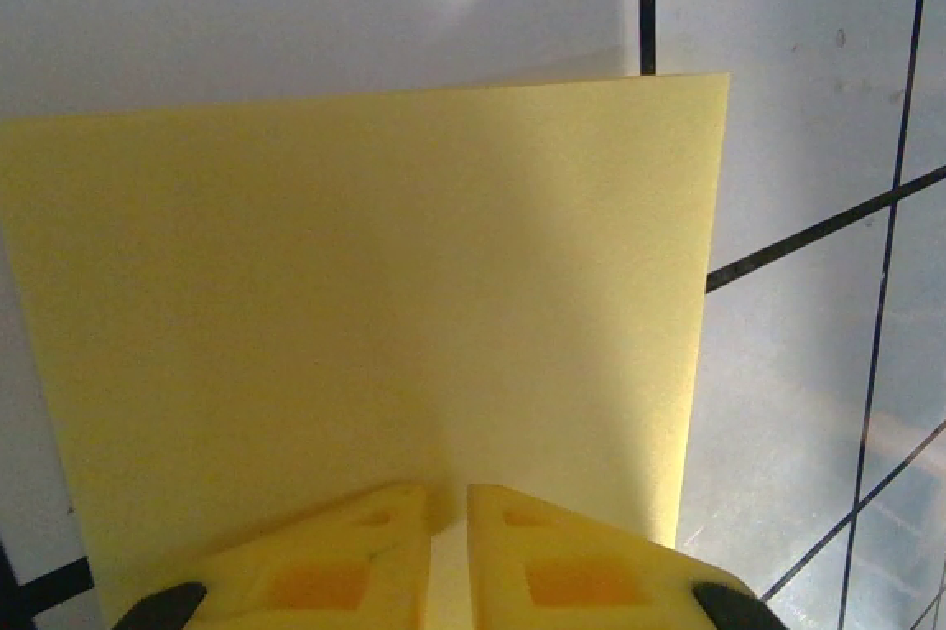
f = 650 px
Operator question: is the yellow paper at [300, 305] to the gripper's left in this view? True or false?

True

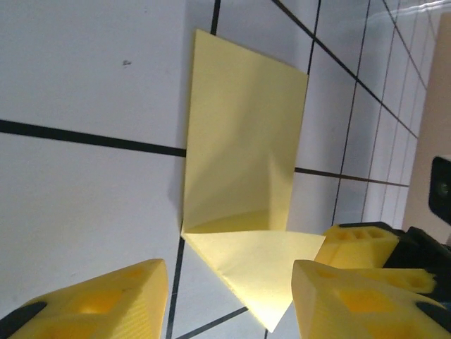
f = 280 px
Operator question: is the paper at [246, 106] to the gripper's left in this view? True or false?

False

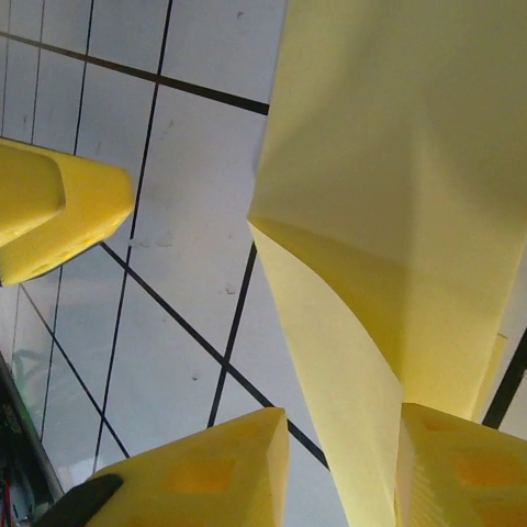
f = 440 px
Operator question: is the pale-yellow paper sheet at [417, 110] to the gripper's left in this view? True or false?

False

